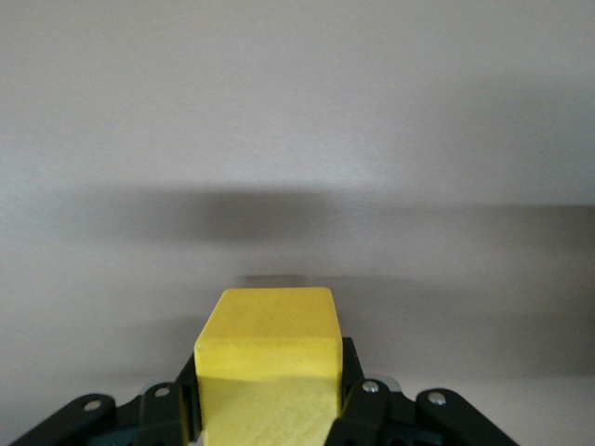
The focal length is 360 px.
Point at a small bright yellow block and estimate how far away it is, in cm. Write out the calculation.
Position in the image: (270, 348)
Opposite edges: (196, 367), (341, 367)
Size in pixels = 341 - 196 = 145 px
True size ≈ 4.9 cm
Depth = focal length · true size / size in pixels = 360 · 4.9 / 145 = 12.2 cm
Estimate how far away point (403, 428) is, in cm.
10.3
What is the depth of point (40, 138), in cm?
19.4
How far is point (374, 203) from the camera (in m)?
0.20
